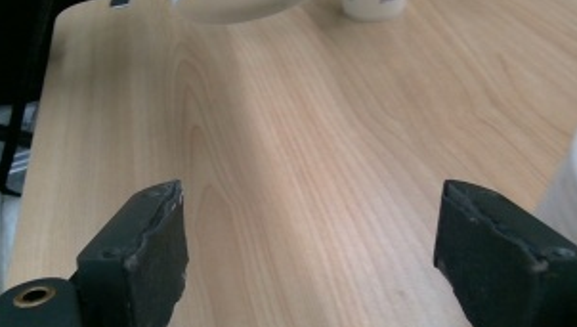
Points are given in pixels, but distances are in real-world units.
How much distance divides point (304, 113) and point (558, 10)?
22.1 centimetres

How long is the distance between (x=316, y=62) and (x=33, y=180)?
0.223m

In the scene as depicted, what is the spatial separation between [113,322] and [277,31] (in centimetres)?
33.1

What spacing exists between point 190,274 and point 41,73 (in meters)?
0.280

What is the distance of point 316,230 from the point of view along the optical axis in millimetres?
227

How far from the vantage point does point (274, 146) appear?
27.4 centimetres

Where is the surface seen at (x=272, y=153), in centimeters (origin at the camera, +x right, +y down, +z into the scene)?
(-1.1, -0.6, 27.0)

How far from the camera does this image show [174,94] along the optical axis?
1.066 feet

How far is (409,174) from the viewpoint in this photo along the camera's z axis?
245 mm

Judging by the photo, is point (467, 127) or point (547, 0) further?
point (547, 0)

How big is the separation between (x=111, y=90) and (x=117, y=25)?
0.107 metres

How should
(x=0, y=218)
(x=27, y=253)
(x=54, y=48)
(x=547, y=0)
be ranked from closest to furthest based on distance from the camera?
1. (x=27, y=253)
2. (x=0, y=218)
3. (x=547, y=0)
4. (x=54, y=48)

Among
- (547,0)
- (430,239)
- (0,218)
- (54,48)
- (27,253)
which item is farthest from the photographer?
(54,48)

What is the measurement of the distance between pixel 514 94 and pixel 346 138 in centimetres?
11.5

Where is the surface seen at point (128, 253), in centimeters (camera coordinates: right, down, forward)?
(-2.6, 1.5, 6.6)

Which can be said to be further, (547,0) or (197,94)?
(547,0)

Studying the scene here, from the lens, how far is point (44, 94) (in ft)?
1.142

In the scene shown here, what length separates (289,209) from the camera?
0.239 meters

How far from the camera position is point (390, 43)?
1.097 feet

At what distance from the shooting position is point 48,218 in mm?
256

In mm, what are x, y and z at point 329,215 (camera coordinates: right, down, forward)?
(23, 29, 233)

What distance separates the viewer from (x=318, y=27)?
36.2 cm

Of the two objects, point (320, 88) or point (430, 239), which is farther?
point (320, 88)
